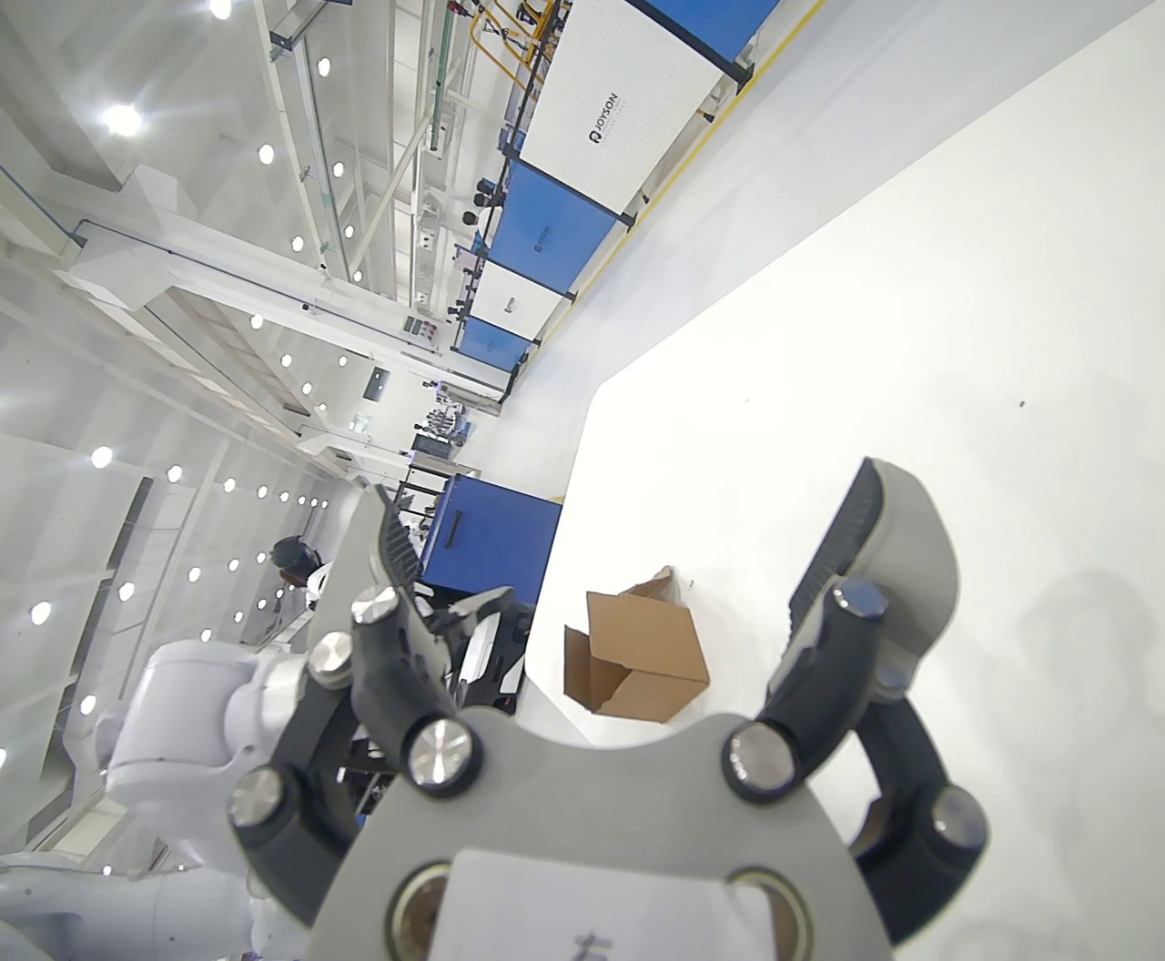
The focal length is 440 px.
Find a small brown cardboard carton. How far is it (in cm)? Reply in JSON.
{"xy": [641, 665], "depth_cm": 37.8}
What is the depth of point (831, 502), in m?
0.34
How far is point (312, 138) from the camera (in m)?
4.12
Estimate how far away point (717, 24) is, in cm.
225.7
